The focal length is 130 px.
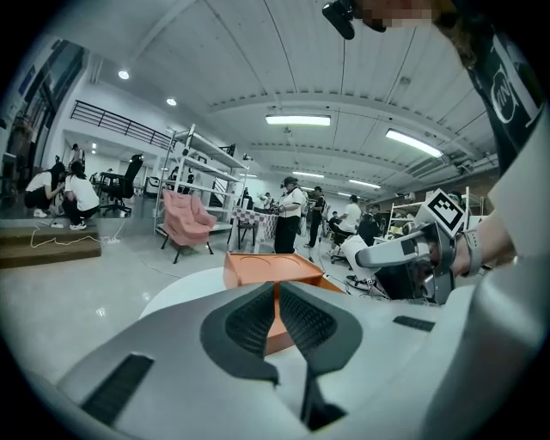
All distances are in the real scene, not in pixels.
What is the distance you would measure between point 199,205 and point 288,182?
5.119 ft

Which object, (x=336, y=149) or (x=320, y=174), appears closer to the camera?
(x=336, y=149)

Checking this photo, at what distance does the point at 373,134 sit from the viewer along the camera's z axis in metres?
2.13

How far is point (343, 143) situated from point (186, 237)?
3.89 metres

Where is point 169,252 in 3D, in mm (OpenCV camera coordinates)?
(-1518, 460, 1535)

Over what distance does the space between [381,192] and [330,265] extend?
4614mm

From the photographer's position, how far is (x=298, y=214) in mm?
2229

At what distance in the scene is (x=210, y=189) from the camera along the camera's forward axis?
8.099 ft

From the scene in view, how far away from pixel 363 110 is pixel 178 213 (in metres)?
3.48

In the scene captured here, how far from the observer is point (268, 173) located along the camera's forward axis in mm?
5077

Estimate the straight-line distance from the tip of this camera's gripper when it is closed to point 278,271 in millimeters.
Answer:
223

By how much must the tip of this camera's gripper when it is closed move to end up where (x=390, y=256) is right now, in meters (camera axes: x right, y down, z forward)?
(0.138, -0.007, 0.021)

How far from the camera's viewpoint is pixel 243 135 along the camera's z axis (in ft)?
11.38

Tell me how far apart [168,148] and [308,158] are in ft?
13.30

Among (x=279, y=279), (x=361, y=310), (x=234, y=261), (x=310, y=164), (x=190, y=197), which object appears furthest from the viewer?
(x=310, y=164)

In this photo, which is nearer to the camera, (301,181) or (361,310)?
(361,310)

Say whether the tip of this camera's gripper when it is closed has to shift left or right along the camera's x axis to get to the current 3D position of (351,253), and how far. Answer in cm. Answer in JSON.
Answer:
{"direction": "right", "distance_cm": 10.6}

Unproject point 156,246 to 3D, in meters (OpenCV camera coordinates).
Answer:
(-1.798, 0.395, 1.546)

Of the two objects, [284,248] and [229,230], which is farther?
[229,230]

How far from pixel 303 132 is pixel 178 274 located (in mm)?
3729

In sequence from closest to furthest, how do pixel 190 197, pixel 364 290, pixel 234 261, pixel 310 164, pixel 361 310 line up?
1. pixel 361 310
2. pixel 234 261
3. pixel 364 290
4. pixel 190 197
5. pixel 310 164

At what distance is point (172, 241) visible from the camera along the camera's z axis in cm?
188.0

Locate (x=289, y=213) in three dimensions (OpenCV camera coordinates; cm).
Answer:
(22.6, -11.2, 221.3)

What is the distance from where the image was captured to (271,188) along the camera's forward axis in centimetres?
507.6

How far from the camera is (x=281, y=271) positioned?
319 mm

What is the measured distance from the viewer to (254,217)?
1969 mm

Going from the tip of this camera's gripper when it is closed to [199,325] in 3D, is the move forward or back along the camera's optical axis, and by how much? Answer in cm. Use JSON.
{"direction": "back", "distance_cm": 6.6}
